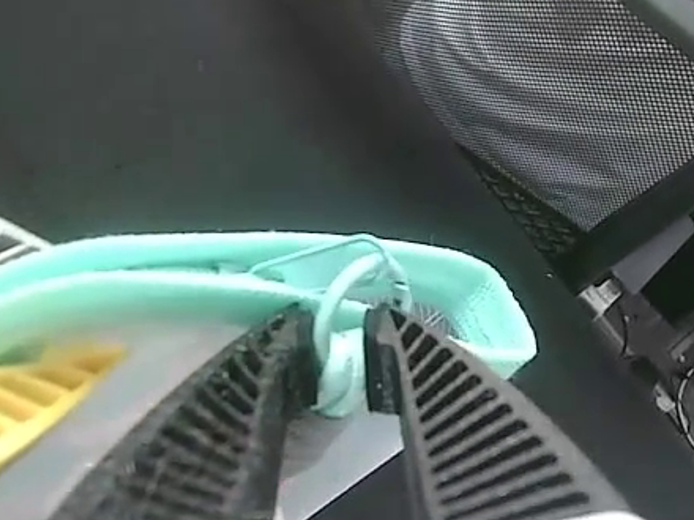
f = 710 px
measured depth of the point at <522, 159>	627 millimeters
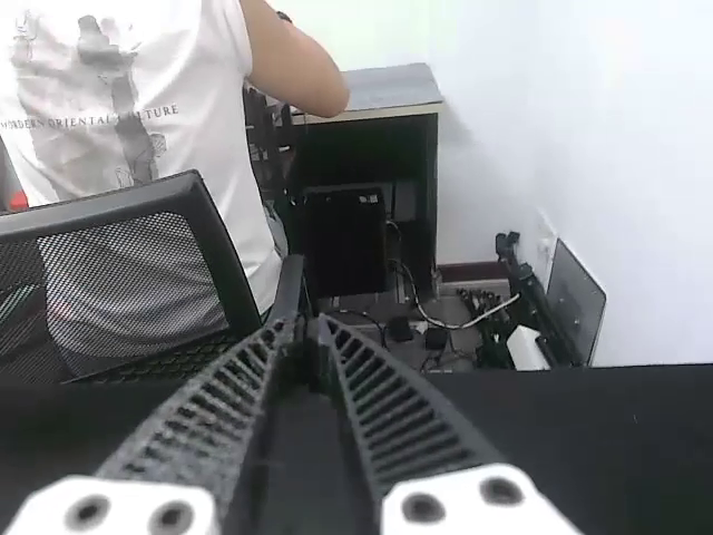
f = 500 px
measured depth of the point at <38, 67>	556 millimeters
